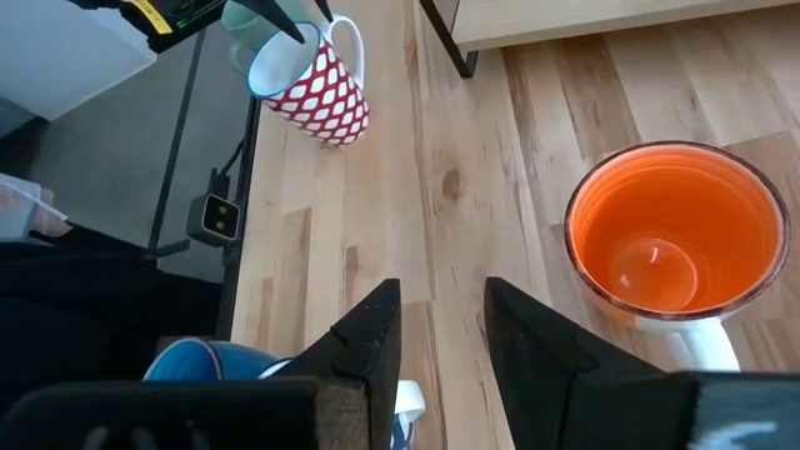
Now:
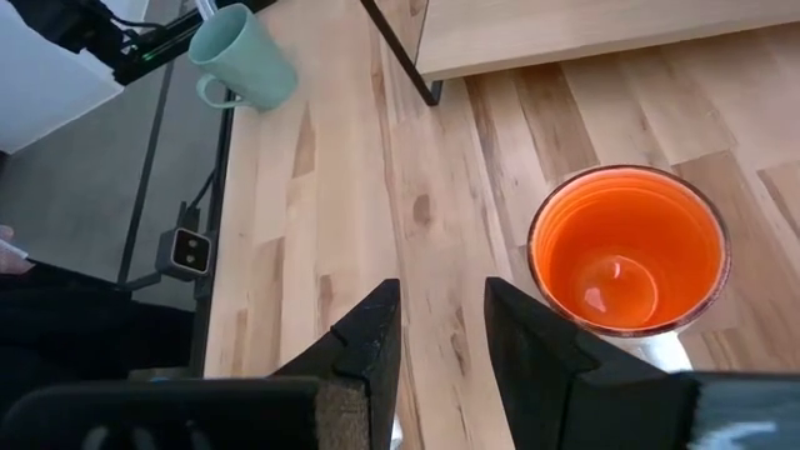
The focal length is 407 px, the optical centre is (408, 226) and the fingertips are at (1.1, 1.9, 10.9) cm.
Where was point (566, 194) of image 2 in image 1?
[607, 171]
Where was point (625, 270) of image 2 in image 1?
[664, 254]
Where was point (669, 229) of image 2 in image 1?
[719, 211]
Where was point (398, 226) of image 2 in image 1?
[426, 201]
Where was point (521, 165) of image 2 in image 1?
[558, 142]
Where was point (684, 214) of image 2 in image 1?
[737, 195]
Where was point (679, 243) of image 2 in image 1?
[729, 226]
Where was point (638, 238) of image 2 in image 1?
[682, 220]
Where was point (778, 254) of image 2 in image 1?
out of view
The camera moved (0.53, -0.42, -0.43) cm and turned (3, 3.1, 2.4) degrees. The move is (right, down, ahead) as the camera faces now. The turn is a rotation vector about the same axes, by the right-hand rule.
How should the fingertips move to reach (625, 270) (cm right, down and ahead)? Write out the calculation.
Same point in image 1: (664, 254)
Lens distortion: small
With the camera's turn undone = (664, 254) rotated by (-3, -3.1, -2.4) degrees = (637, 264)
Shift in x = 637 - 625 = 12 px
Pixels from centre = 637 - 408 = 229 px
Depth = (focal length * move right - pixels from centre * move ahead) / shift = (407 * 0.53 - 229 * (-0.43)) / 12 = (215.71 - (-98.47)) / 12 = 314.18 / 12 = 26.2 cm
Right of the camera = (x - centre x) * depth / focal length = (625 - 408) * 26.2 / 407 = 14.0 cm
Down from the camera = (y - centre y) * depth / focal length = (270 - 226) * 26.2 / 407 = 2.8 cm
From the fingertips = (right, down, depth) - fingertips = (14.0, 2.8, 26.2) - (1.1, 1.9, 10.9) = (12.9, 0.9, 15.3) cm
Would the fingertips close on that exact spot? no
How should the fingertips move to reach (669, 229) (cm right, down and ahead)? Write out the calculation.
Same point in image 1: (719, 211)
Lens distortion: small
With the camera's turn undone = (719, 211) rotated by (-3, -3.1, -2.4) degrees = (685, 220)
Shift in x = 685 - 669 = 16 px
Pixels from centre = 685 - 408 = 277 px
Depth = (focal length * move right - pixels from centre * move ahead) / shift = (407 * 0.53 - 277 * (-0.43)) / 16 = (215.71 - (-119.11)) / 16 = 334.82 / 16 = 20.9 cm
Right of the camera ≈ 13.6 cm
Down from the camera ≈ 0.2 cm
From the fingertips = (right, down, depth) - fingertips = (13.6, 0.2, 20.9) - (1.1, 1.9, 10.9) = (12.5, -1.7, 10.0) cm
Would the fingertips close on that exact spot? no
